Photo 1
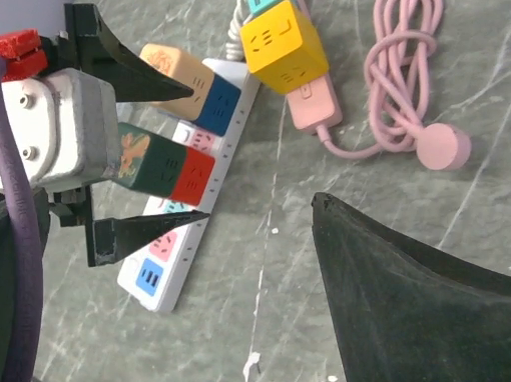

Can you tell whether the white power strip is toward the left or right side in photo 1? left
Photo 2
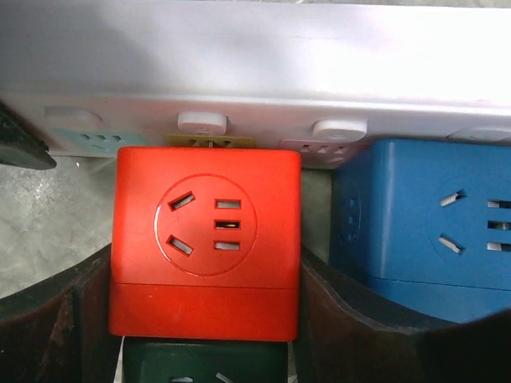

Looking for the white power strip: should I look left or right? right
